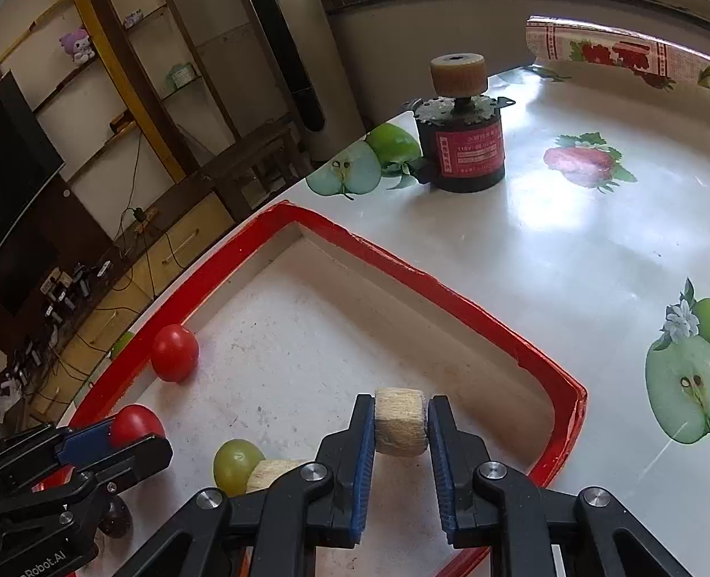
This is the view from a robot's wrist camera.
The spot at pixel 469,179 to the tan block seen at 400,420, how far, in centimetres? No need to be exact. Leave out the unit.
17
What's the depth of the spot at pixel 253,240 in this frame, in centimetres? No need to be exact. Leave out the unit.
22
How far from the camera would you say the spot at pixel 124,474 is, in centimetres? No need to be exact. Leave out the unit.
11
Compute the depth of the tan block seen at 400,420 in camera coordinates. Give it in centimetres. No need to be exact. Leave out the unit.
11
is the spot at pixel 575,81 more distant from the lens than the spot at pixel 469,179
Yes or no?
Yes
Of the spot at pixel 623,135 and the spot at pixel 238,476, which lies nearer to the camera?
spot at pixel 238,476
